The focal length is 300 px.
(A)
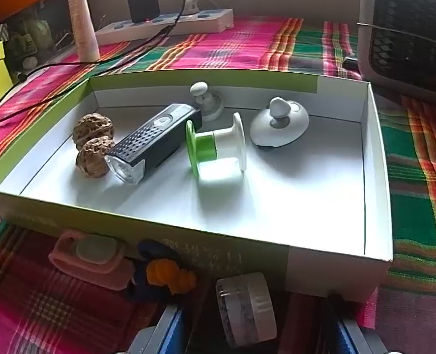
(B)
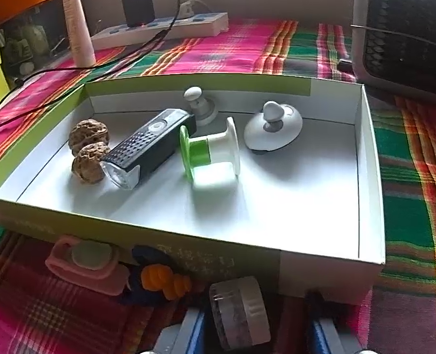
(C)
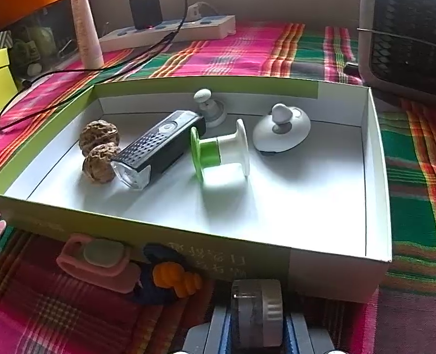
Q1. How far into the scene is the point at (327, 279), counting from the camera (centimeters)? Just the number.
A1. 10.6

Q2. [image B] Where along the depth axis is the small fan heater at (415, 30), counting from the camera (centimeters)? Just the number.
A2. 19.7

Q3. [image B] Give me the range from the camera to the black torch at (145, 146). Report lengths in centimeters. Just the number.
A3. 18.0

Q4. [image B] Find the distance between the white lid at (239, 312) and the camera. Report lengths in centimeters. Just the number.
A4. 9.8

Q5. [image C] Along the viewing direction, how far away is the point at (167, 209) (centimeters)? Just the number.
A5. 17.4

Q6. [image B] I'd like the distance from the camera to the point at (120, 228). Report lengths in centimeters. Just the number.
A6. 12.0

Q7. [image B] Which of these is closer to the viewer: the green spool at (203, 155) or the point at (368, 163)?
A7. point at (368, 163)

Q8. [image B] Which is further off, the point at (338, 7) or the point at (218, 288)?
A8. point at (338, 7)

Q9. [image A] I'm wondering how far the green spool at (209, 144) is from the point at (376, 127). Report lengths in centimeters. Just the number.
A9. 9.3

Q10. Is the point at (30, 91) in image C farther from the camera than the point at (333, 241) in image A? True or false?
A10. true

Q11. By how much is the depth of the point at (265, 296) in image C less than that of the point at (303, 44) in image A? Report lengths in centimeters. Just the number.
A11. 26.2

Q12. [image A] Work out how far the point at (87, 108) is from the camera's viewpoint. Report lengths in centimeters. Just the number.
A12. 26.3

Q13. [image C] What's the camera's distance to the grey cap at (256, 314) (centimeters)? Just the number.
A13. 9.4

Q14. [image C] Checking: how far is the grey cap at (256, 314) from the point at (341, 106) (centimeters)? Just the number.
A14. 16.8

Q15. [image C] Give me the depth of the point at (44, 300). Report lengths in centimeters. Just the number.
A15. 13.9

